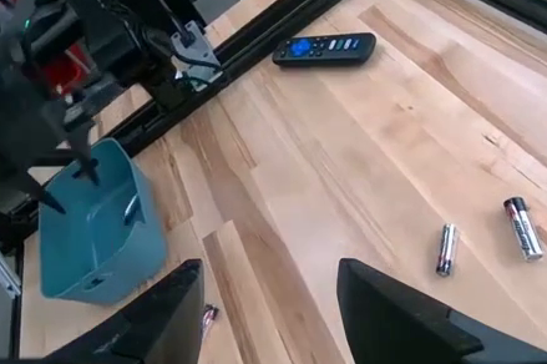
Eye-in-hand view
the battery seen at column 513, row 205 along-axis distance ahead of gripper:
21 centimeters.
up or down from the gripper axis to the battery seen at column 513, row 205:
Down.
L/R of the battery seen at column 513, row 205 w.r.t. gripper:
Right.
